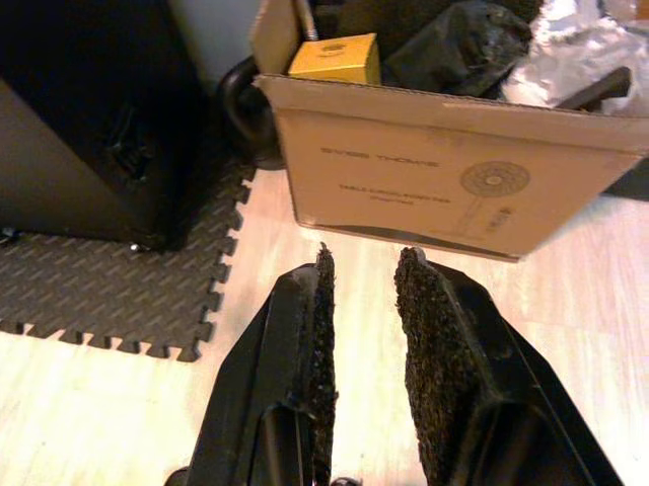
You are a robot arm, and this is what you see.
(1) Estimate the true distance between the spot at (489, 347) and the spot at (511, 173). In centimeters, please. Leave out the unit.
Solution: 48.0
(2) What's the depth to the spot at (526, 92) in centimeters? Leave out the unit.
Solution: 46.1
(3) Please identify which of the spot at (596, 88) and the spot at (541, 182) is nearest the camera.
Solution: spot at (596, 88)
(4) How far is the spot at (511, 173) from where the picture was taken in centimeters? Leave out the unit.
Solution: 49.1
